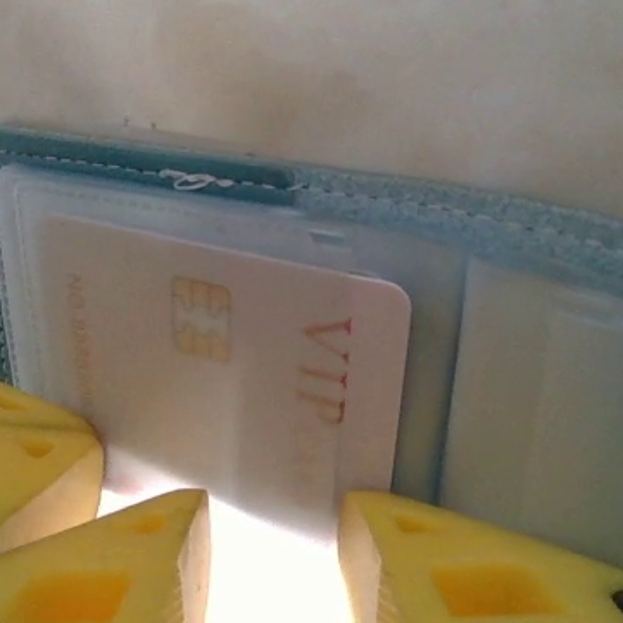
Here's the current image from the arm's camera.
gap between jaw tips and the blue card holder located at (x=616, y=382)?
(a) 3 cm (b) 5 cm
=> b
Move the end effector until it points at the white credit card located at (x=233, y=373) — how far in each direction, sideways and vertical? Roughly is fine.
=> Left 1 cm, up 2 cm.
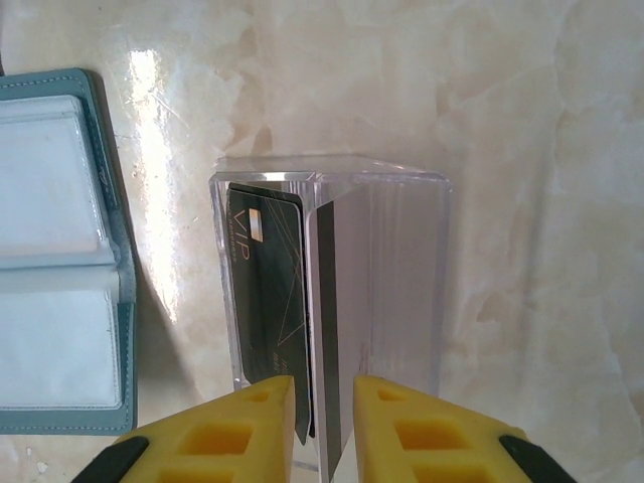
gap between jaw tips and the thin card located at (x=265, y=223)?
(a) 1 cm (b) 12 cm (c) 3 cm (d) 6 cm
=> d
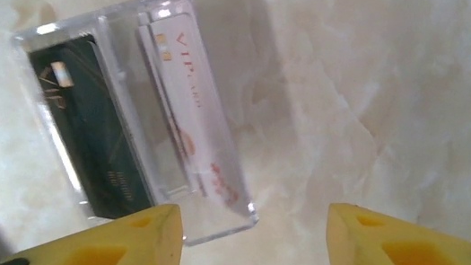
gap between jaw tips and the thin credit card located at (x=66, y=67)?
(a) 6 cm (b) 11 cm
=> b
